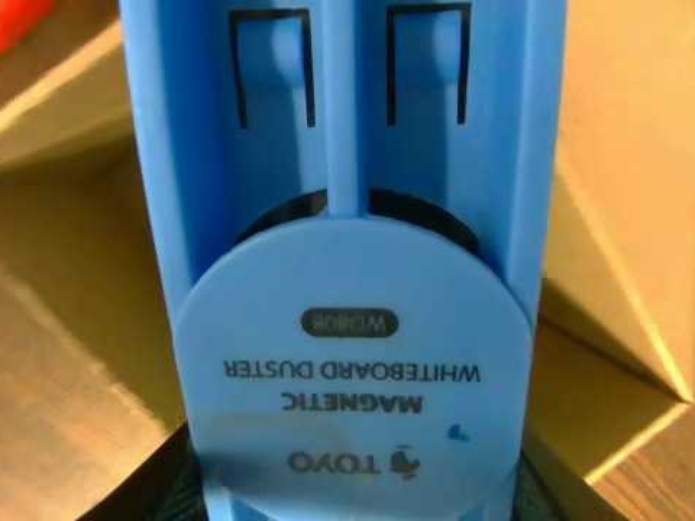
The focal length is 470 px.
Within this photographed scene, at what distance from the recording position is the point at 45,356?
21.9 cm

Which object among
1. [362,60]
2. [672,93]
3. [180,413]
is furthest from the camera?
[672,93]

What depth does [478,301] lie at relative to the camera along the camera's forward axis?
6.2cm

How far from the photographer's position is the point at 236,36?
0.069 meters

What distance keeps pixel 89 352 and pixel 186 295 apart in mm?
81

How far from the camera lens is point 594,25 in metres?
0.150

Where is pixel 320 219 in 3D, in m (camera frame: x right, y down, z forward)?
(-0.003, -0.005, 0.061)

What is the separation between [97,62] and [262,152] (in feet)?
0.190

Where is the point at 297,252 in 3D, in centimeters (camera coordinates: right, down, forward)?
(-0.6, -0.1, 6.2)

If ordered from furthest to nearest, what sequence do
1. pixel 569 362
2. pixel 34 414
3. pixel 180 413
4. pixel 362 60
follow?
1. pixel 34 414
2. pixel 569 362
3. pixel 180 413
4. pixel 362 60

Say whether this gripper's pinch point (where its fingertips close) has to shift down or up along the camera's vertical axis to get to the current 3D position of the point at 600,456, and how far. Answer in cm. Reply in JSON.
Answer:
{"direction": "down", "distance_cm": 3.4}

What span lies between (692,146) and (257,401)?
7.65 inches

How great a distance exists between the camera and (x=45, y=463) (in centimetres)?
23.0

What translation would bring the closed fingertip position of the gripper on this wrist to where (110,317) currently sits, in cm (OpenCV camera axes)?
(-7.6, -1.7, 5.4)

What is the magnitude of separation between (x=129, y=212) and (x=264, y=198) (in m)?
0.153

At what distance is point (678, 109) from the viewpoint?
17.5 cm

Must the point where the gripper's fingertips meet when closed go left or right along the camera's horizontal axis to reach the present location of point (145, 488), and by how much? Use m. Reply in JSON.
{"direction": "left", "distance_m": 0.029}

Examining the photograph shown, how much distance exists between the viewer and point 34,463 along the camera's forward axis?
0.230 meters

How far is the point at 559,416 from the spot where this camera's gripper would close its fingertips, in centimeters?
12.5

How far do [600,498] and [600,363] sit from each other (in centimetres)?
15.0

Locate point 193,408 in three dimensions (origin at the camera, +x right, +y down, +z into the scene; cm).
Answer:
(-2.3, 2.2, 7.0)

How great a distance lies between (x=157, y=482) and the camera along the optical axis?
64 mm

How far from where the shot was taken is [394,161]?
0.075 meters

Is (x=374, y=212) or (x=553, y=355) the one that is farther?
(x=553, y=355)

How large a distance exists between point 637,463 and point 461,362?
0.997 feet

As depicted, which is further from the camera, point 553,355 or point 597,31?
point 553,355

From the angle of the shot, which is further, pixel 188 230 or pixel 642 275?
pixel 642 275
